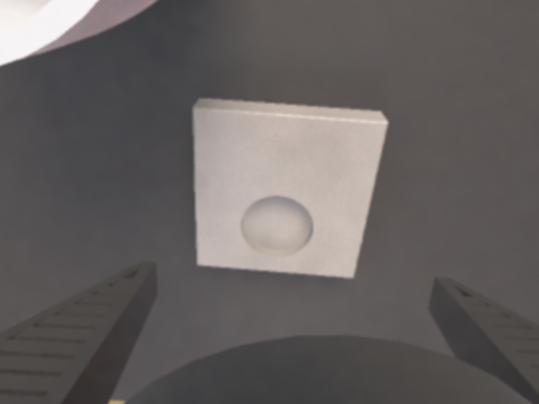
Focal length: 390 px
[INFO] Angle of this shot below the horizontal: 61 deg
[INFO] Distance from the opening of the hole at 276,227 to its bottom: 0.005 m
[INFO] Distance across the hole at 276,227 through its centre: 0.027 m
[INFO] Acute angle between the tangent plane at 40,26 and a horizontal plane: 0 deg
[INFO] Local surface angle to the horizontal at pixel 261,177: 0 deg
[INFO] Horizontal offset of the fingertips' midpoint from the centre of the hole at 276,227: 0.006 m
